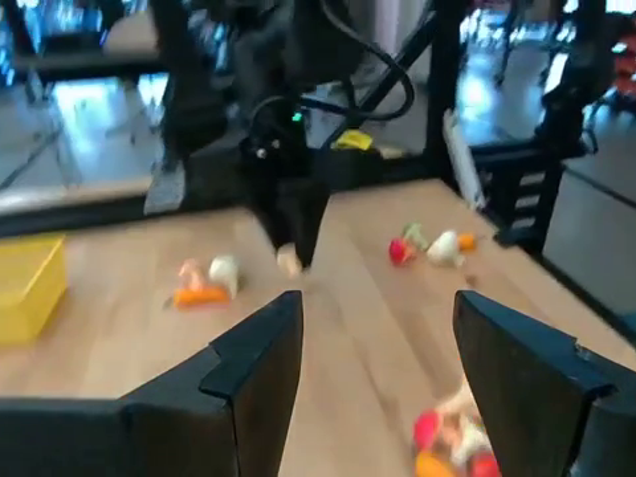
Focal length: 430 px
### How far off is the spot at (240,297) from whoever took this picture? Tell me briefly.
It's 46 cm away.

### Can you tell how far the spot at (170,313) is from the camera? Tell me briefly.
It's roughly 44 cm from the lens.

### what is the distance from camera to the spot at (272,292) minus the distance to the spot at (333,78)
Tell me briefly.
The gap is 15 cm.

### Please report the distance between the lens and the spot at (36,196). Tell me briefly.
Roughly 68 cm.

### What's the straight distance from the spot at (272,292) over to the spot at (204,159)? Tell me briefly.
It comes to 18 cm.

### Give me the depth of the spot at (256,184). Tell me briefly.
Estimated at 36 cm.

